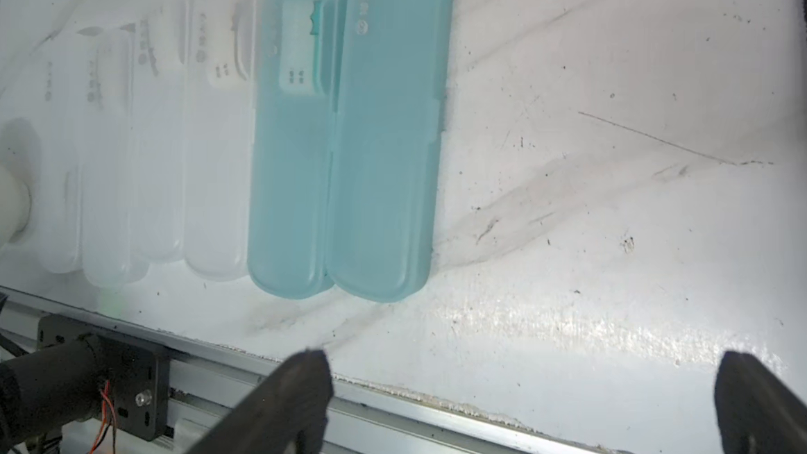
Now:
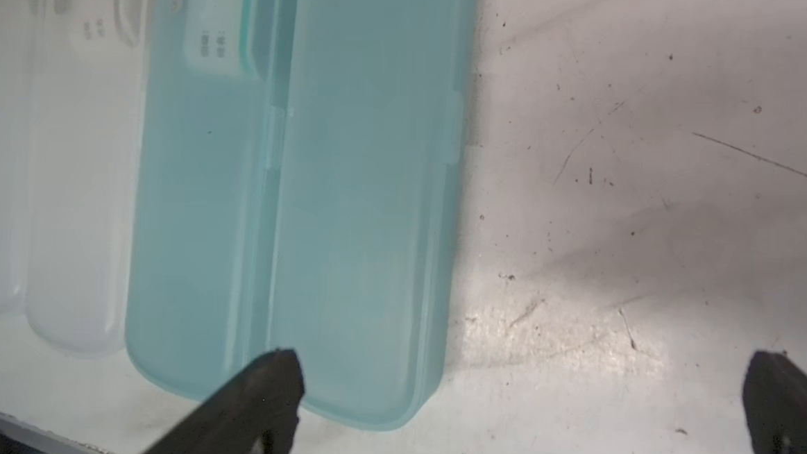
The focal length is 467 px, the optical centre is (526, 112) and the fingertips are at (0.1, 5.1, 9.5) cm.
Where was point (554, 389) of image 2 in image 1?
[505, 274]
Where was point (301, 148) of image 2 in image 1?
[348, 137]
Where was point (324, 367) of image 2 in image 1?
[362, 271]
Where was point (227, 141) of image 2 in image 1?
[306, 136]
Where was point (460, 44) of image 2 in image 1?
[437, 69]
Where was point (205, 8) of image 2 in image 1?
[290, 53]
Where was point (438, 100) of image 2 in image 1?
[423, 104]
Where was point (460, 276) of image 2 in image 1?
[443, 210]
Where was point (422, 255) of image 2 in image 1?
[414, 199]
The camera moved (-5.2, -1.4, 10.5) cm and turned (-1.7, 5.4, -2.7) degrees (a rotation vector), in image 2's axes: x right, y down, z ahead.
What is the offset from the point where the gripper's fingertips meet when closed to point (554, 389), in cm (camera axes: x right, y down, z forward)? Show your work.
Match in image 1: (505, 274)
Lens distortion: small
With the camera's turn undone = (505, 274) rotated by (1.7, -5.4, 2.7) degrees = (454, 258)
Shift in y = 258 - 389 = -131 px
Pixels from centre = 258 - 112 = 146 px
Depth = (focal length * move down - pixels from centre * move ahead) / shift = (467 * (-1.4) - 146 * 10.5) / (-131) = (-653.8 - 1533) / (-131) = -2186.8 / (-131) = 16.7 cm
Right of the camera ~ 1.0 cm
Down from the camera ~ 9.3 cm
Offset = (right, down, depth) - fingertips = (1.0, 9.3, 16.7) - (0.1, 5.1, 9.5) = (0.9, 4.2, 7.2) cm
Would closing now pinch that exact spot? no
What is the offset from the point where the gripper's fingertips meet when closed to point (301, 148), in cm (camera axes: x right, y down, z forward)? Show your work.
Match in image 1: (348, 137)
Lens distortion: small
With the camera's turn undone = (348, 137) rotated by (1.7, -5.4, 2.7) degrees = (295, 114)
Shift in y = 114 - 148 = -34 px
Pixels from centre = 114 - 112 = 2 px
Depth = (focal length * move down - pixels from centre * move ahead) / shift = (467 * (-1.4) - 2 * 10.5) / (-34) = (-653.8 - 21) / (-34) = -674.8 / (-34) = 19.8 cm
Right of the camera = (x - centre x) * depth / focal length = (301 - 526) * 19.8 / 467 = -9.5 cm
Down from the camera = (y - centre y) * depth / focal length = (148 - 112) * 19.8 / 467 = 1.5 cm
Offset = (right, down, depth) - fingertips = (-9.5, 1.5, 19.8) - (0.1, 5.1, 9.5) = (-9.6, -3.6, 10.3) cm
Would closing now pinch that exact spot? no
